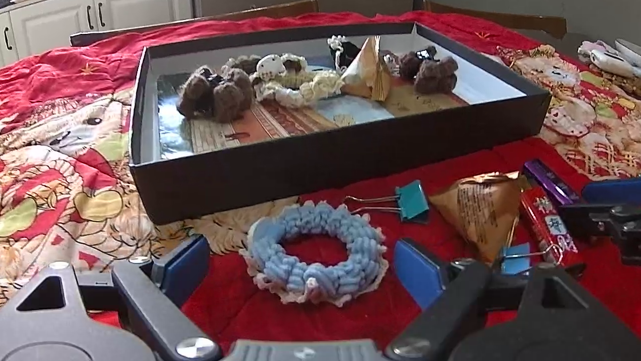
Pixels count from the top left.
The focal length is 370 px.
[request] In the picture, is the blue-and-cream knitted scrunchie at x=349, y=231 further left or further right than the gold triangular packet at x=479, y=204?
[reply] Left.
[request] what's the camera-frame offset from the blue-and-cream knitted scrunchie at x=349, y=231 to the teal binder clip at x=412, y=201 (left/right, up/down, forward/back)?
[reply] 1.6 inches to the right, 0.4 inches up and 1.1 inches forward.
[request] Is the blue-and-cream knitted scrunchie at x=349, y=231 narrow enough to fit in the gripper, which opens to 4 inches?
[reply] Yes.
